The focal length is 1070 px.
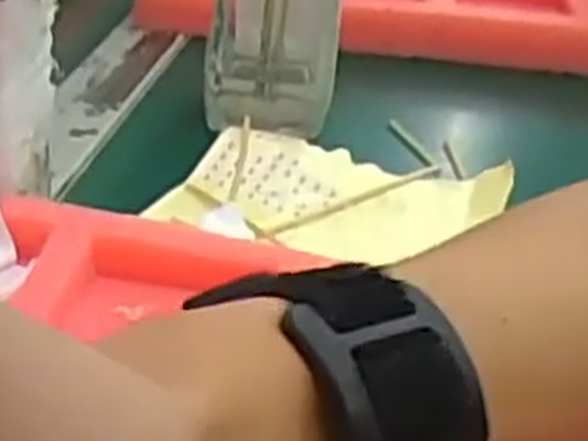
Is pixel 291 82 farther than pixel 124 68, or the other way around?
pixel 124 68

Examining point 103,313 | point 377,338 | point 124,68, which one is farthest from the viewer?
point 124,68

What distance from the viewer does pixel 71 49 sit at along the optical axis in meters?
0.781

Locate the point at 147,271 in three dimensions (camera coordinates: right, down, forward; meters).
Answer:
(-0.049, 0.017, 0.355)

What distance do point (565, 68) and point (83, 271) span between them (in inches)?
13.91

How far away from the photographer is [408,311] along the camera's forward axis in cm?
18.0

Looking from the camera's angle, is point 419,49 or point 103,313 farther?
point 419,49

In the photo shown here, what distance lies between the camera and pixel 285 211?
0.446 metres

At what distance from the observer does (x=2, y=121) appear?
0.363 m

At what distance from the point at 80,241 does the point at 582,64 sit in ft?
1.169

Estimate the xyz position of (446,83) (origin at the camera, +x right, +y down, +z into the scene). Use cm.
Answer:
(7.9, -7.2, 59.6)

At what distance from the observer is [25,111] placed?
0.371 m

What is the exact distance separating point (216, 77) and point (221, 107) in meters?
0.014

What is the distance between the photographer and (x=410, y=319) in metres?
0.179

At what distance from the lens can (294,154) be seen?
1.539ft

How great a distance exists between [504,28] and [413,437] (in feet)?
1.523

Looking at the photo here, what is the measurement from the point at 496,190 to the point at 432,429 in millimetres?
304

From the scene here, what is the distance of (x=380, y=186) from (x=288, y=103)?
3.14 inches

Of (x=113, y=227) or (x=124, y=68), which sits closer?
(x=113, y=227)

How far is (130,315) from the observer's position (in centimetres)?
34.4

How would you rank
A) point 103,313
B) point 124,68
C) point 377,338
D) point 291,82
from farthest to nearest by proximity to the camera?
point 124,68 > point 291,82 > point 103,313 > point 377,338

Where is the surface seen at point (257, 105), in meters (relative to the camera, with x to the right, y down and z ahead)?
(-0.018, -0.055, 0.521)

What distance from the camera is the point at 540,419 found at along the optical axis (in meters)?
0.210
